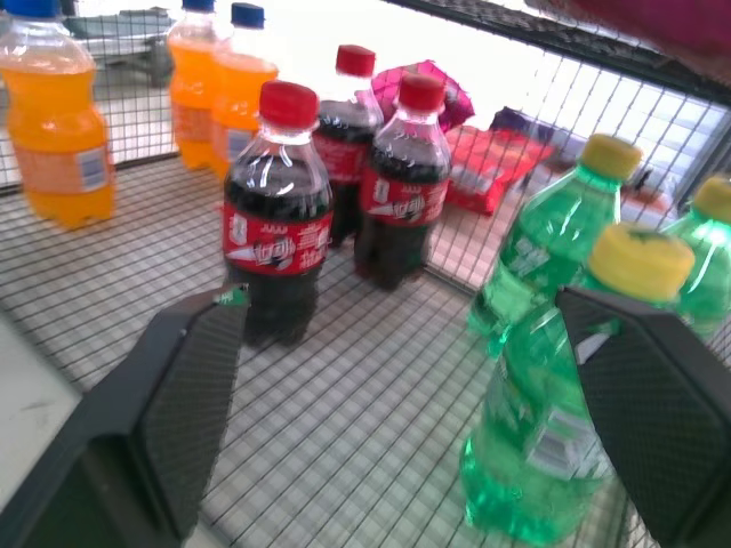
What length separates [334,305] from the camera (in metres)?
0.348

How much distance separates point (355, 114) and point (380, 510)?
0.852 feet

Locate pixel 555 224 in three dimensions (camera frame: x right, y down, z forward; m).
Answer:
(0.115, -0.028, 0.264)

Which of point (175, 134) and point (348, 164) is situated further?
point (175, 134)

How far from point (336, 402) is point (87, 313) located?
174 millimetres

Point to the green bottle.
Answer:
(547, 422)

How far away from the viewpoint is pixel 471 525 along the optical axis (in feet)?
0.746

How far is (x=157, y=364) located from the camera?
6.4cm

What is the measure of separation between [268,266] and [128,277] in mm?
138

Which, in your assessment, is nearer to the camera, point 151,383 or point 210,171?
point 151,383

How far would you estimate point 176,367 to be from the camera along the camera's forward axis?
66 mm

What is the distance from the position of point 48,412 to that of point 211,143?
27.8cm

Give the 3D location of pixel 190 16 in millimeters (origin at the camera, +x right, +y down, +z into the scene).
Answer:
(-154, -231, 403)

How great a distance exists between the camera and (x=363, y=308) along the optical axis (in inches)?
13.86

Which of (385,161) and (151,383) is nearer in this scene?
(151,383)

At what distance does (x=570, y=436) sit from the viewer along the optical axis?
0.176 metres

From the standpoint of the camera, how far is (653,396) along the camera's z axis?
0.225ft

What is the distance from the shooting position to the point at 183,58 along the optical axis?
0.403m
